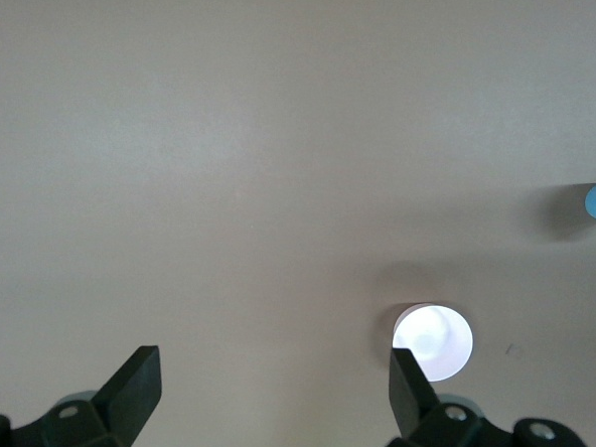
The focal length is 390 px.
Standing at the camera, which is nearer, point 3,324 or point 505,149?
point 505,149

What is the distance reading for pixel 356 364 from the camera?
0.63m

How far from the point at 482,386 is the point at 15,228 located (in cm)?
78.6

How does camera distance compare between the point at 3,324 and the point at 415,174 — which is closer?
the point at 415,174

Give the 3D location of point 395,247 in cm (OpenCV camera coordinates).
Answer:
(14.9, 3.7, 60.0)

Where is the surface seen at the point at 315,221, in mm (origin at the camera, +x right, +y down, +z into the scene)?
(27, -2, 597)

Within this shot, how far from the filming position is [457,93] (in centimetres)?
56.7

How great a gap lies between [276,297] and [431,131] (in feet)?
1.13

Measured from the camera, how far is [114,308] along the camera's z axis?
2.036 ft

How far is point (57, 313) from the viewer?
2.045ft

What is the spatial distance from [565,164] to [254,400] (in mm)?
609

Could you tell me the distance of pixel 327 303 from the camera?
0.61 meters

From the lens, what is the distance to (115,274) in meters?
0.61

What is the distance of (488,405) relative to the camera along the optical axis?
634mm

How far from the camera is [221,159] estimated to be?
586 millimetres

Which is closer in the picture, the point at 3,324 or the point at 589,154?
the point at 589,154

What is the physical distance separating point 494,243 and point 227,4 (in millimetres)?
532

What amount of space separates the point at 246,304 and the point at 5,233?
393 millimetres

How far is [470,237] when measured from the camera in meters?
0.60

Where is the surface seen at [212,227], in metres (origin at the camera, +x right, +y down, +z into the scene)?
(-0.131, 0.006, 0.600)

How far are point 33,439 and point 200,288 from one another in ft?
1.71
